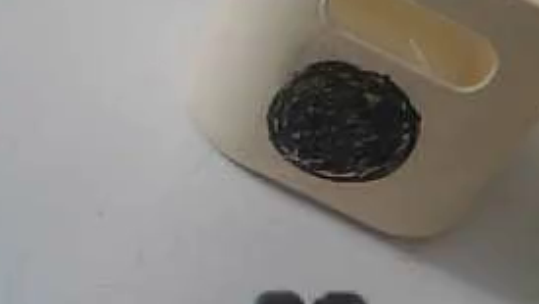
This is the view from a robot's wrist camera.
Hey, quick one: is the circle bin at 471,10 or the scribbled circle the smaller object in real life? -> The scribbled circle
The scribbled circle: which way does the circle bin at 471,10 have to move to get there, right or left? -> Left
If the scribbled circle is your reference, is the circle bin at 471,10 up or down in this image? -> Up
